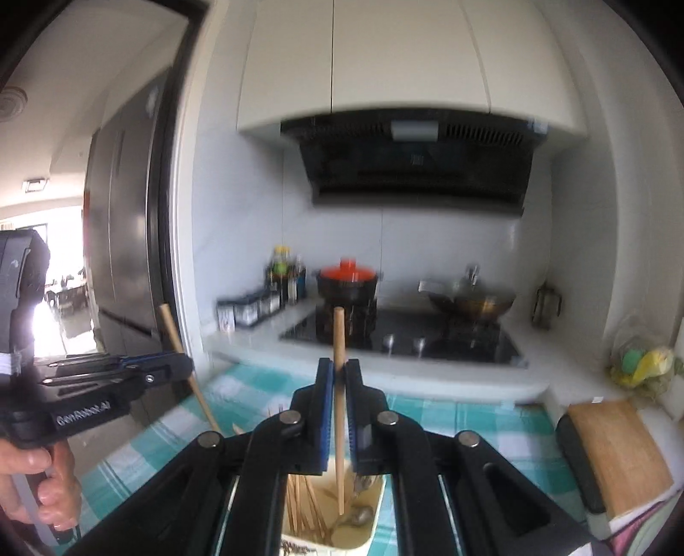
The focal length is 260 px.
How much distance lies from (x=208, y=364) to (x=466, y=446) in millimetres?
916

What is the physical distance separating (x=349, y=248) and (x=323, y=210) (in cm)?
21.6

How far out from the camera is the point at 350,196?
40.12 inches

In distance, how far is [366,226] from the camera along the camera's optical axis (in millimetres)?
1124

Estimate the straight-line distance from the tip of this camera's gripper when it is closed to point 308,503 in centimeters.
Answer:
27.0

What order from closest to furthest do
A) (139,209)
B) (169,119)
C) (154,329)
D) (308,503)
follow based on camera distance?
1. (308,503)
2. (169,119)
3. (139,209)
4. (154,329)

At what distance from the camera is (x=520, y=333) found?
2.637 ft

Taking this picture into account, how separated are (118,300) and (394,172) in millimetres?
1315

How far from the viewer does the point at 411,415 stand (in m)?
0.526

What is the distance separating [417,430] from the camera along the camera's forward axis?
0.229 ft

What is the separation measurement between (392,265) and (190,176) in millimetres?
867

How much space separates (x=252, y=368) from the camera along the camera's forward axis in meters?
0.719

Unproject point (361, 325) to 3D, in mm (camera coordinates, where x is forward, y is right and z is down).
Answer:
(869, 79, 100)

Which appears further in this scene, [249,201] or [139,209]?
[249,201]

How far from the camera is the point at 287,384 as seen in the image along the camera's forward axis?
652 millimetres

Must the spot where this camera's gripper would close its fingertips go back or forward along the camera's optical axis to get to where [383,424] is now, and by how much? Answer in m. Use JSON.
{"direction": "back", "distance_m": 0.055}

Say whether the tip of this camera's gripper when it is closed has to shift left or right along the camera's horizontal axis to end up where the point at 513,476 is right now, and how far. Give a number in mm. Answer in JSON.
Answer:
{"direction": "right", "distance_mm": 45}

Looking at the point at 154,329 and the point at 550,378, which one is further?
the point at 154,329

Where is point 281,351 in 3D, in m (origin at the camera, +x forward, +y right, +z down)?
(0.728, -0.159, 0.160)

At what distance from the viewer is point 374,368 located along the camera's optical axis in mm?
643

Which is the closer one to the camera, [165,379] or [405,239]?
[165,379]

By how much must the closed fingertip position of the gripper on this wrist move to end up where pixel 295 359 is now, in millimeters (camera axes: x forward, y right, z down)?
(560, -115, 136)

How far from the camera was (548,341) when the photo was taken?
0.716 metres

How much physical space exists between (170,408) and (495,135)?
162.9cm

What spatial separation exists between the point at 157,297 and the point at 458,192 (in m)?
1.156

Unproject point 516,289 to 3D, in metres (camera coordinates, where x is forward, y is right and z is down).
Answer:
(0.954, 0.782, -0.025)

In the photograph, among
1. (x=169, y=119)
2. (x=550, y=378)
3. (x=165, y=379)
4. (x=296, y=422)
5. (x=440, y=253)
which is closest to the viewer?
(x=296, y=422)
